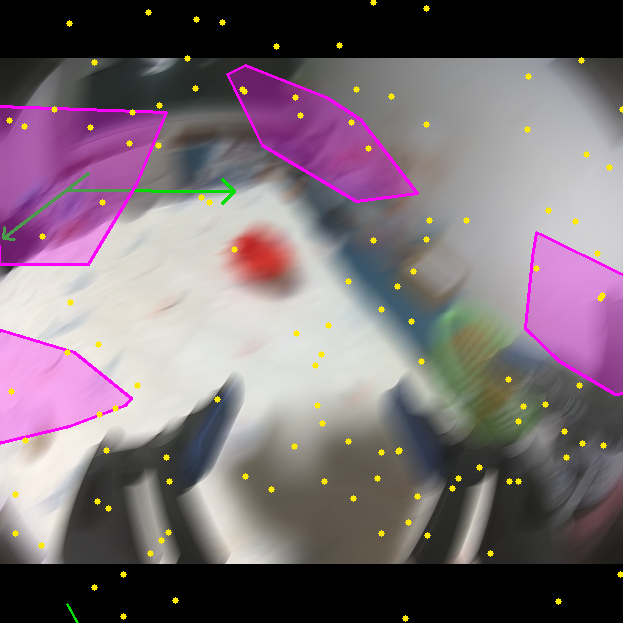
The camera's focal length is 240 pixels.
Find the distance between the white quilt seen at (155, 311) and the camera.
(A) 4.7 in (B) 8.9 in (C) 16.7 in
(B)
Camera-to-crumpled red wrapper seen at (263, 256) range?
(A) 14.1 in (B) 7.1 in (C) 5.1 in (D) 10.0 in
(D)
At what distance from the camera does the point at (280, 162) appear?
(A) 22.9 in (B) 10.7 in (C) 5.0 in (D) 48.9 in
(D)
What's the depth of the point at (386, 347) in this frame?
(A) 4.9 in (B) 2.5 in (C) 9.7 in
(C)
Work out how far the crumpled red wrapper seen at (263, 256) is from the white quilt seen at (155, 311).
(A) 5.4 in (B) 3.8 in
(A)
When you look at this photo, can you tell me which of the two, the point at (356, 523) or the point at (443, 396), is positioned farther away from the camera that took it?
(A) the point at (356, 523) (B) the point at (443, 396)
(B)
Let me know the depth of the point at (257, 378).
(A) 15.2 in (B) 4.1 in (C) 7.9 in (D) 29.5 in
(C)
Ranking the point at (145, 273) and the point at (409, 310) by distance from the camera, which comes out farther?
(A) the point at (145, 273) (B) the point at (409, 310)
(B)
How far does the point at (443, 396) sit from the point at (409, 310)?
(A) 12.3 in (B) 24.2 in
(B)
